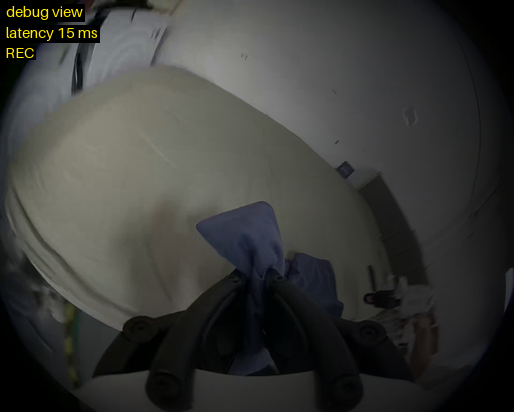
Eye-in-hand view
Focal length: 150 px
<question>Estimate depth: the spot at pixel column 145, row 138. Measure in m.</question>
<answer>About 0.300 m</answer>
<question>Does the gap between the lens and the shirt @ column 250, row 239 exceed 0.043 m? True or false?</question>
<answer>True</answer>
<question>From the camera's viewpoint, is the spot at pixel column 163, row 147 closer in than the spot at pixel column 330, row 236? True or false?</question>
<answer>True</answer>
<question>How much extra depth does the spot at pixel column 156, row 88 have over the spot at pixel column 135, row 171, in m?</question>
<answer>About 0.163 m</answer>
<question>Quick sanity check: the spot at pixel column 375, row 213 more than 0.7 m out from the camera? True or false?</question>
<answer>True</answer>
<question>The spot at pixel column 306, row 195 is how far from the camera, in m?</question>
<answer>About 0.599 m</answer>
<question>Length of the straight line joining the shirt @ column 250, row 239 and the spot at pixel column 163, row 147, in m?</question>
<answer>About 0.364 m</answer>
